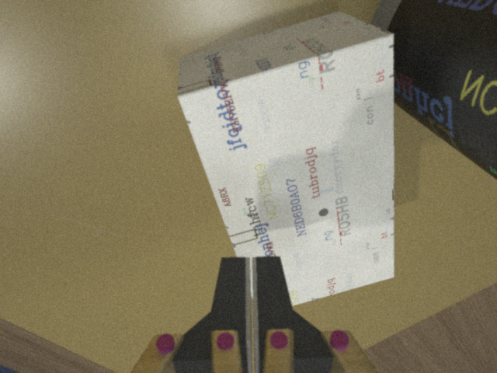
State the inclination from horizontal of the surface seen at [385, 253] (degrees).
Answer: Around 0 deg.
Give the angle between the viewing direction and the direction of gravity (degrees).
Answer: Around 35 deg.
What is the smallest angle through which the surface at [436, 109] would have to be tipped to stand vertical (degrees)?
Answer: Around 0 deg.
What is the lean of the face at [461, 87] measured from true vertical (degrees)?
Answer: Around 0 deg.
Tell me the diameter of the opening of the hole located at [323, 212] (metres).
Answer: Around 0.004 m.
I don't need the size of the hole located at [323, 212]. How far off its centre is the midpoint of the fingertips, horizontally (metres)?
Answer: Around 0.033 m.
